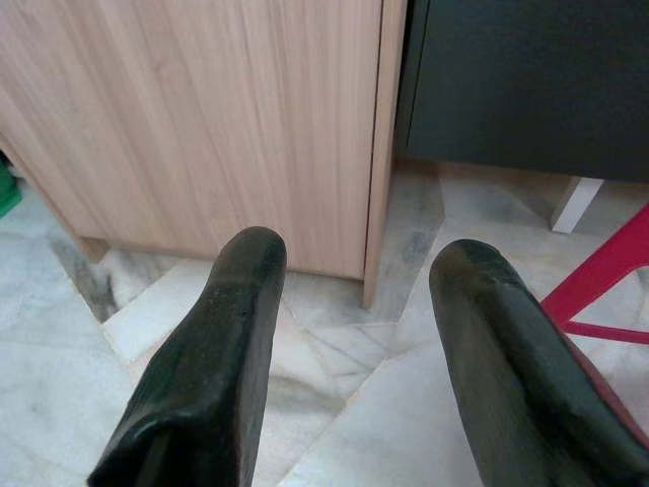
**Question:** Work out which of the spot at pixel column 73, row 320 and the spot at pixel column 555, row 76 is closer to the camera.
**Answer:** the spot at pixel column 555, row 76

**Question:** At what distance from the camera does the spot at pixel column 221, row 44 appear, in cm?
**Answer:** ~41.2 cm

**Question:** distance camera the spot at pixel column 42, row 363
Give it in cm.
**Answer:** ~69.1 cm

**Question:** Which of these is closer to the viewer: the spot at pixel column 393, row 450 or the spot at pixel column 436, row 212?
**Answer:** the spot at pixel column 393, row 450

**Question:** What distance is there between the spot at pixel column 436, row 212 and the spot at pixel column 422, row 405, in cm?
**Answer:** ~42.6 cm

